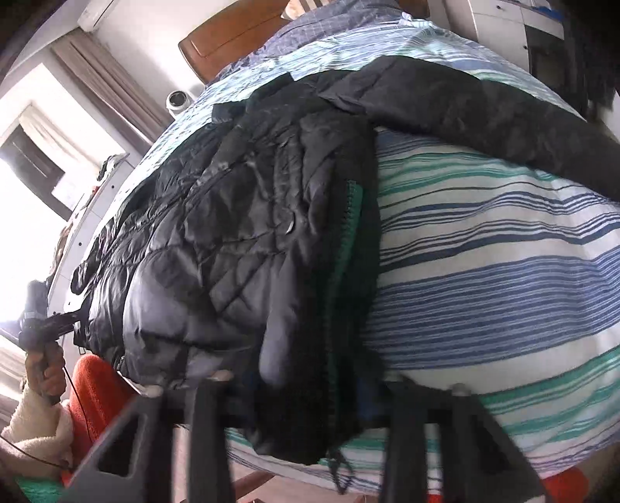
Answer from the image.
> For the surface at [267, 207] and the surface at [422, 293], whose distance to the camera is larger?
surface at [267, 207]
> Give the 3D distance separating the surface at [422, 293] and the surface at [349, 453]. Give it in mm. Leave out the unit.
91
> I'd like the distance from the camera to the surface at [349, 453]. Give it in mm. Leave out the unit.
91
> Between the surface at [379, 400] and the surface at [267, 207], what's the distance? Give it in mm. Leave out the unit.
150
